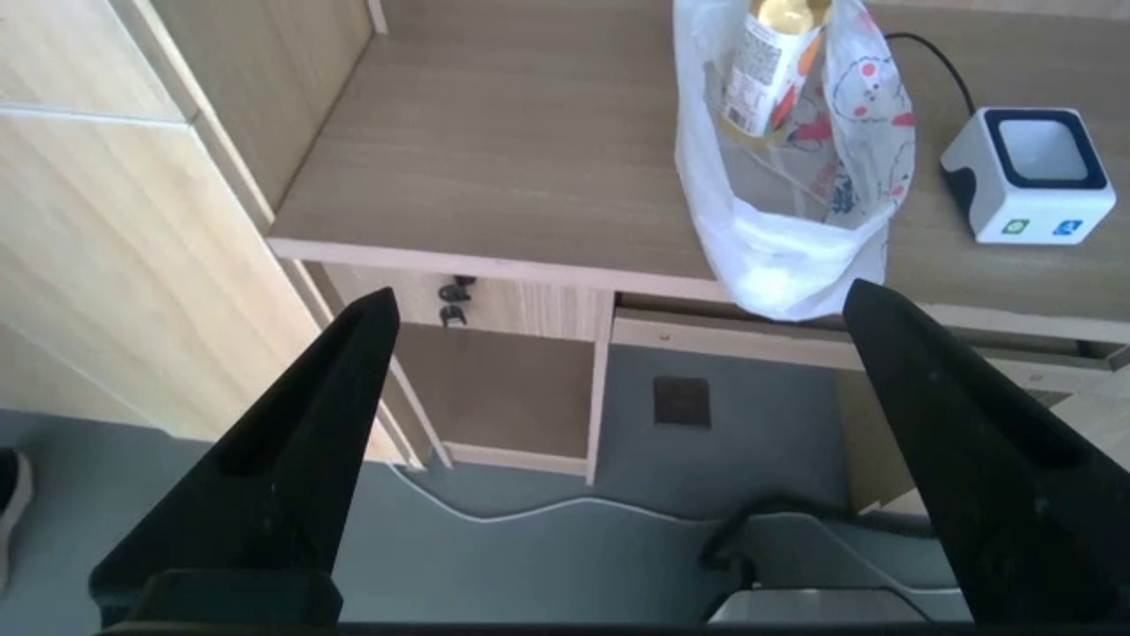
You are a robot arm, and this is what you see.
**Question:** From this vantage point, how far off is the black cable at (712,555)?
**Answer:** 105.9 centimeters

